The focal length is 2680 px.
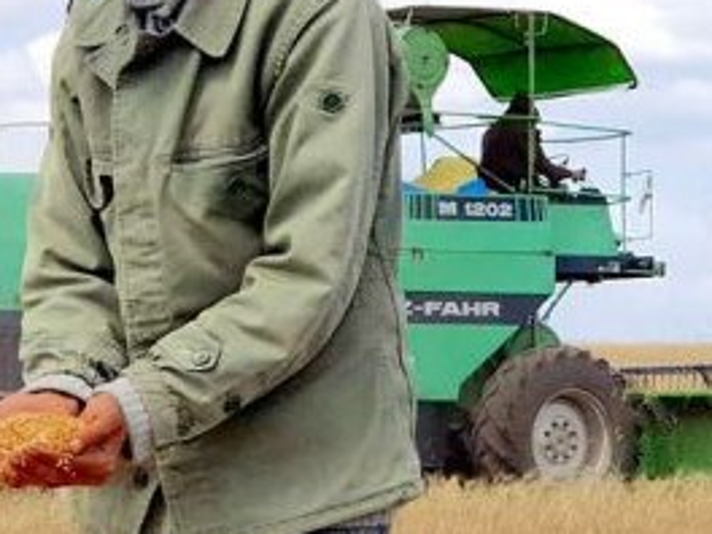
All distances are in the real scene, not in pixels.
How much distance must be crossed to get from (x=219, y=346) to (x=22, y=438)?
0.27m

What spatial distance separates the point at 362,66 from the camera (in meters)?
3.24

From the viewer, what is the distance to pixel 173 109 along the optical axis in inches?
130

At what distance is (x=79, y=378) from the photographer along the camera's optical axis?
3225mm

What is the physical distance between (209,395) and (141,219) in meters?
0.32

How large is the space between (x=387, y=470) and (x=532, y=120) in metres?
13.2

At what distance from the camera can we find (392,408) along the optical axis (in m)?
3.32

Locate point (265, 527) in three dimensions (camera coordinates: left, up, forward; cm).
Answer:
(11, -31, 325)

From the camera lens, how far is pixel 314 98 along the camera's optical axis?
321 centimetres

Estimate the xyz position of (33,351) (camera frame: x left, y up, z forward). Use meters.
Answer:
(0.40, -0.11, 3.36)

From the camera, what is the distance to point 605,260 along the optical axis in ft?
54.9

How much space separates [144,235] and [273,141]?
0.72ft

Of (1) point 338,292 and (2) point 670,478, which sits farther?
(2) point 670,478

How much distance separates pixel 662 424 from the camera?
55.6 ft

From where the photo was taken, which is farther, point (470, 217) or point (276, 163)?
point (470, 217)

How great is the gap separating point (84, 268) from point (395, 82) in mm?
480

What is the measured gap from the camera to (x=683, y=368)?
58.8 ft

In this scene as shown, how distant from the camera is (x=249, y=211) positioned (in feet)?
10.8

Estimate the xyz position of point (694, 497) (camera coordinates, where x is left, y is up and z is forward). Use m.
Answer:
(-1.94, -1.32, 15.41)

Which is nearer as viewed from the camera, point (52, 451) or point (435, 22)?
point (52, 451)

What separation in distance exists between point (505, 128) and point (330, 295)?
44.4 ft
